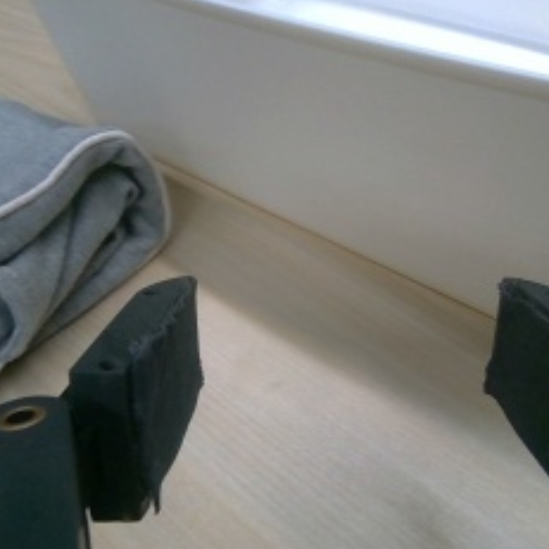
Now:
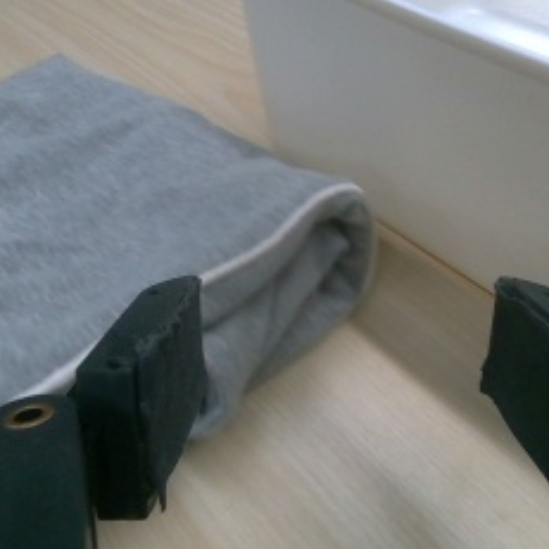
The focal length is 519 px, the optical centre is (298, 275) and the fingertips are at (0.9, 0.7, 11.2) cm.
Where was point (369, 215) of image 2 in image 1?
[146, 158]
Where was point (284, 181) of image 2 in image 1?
[65, 138]
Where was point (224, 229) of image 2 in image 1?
[11, 181]
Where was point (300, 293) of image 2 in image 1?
[98, 232]
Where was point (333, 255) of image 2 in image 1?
[123, 197]
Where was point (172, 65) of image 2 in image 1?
[13, 71]
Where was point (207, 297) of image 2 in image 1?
out of view
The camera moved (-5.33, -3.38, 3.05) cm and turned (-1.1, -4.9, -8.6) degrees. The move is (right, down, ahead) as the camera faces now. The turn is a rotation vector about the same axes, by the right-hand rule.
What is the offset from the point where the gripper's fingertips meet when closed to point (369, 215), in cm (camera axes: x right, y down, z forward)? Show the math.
In image 1: (146, 158)
Lens distortion: small
Corrected for the turn = (146, 158) rotated by (1.1, 4.9, 8.6) degrees = (212, 132)
Disparity in x = 212 - 369 = -157 px
Pixels from centre = 212 - 298 = -86 px
Depth = (focal length * move right - pixels from centre * move ahead) / disparity = (519 * (-5.33) - (-86) * 3.05) / (-157) = (-2766.27 - (-262.3)) / (-157) = -2503.97 / (-157) = 15.9 cm
Right of the camera = (x - centre x) * depth / focal length = (369 - 298) * 15.9 / 519 = 2.2 cm
Down from the camera = (y - centre y) * depth / focal length = (215 - 275) * 15.9 / 519 = -1.8 cm
Offset = (right, down, depth) - fingertips = (2.2, -1.8, 15.9) - (0.9, 0.7, 11.2) = (1.3, -2.5, 4.7) cm
Would the fingertips close on that exact spot? no
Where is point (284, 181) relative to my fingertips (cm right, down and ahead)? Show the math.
In image 1: (65, 138)
Lens distortion: small
Corrected for the turn = (65, 138) rotated by (1.1, 4.9, 8.6) degrees = (138, 103)
Disparity in x = 138 - 284 = -146 px
Pixels from centre = 138 - 298 = -160 px
Depth = (focal length * move right - pixels from centre * move ahead) / disparity = (519 * (-5.33) - (-160) * 3.05) / (-146) = (-2766.27 - (-488)) / (-146) = -2278.27 / (-146) = 15.6 cm
Right of the camera = (x - centre x) * depth / focal length = (284 - 298) * 15.6 / 519 = -0.4 cm
Down from the camera = (y - centre y) * depth / focal length = (181 - 275) * 15.6 / 519 = -2.8 cm
Offset = (right, down, depth) - fingertips = (-0.4, -2.8, 15.6) - (0.9, 0.7, 11.2) = (-1.3, -3.5, 4.4) cm
Would the fingertips close on that exact spot? no
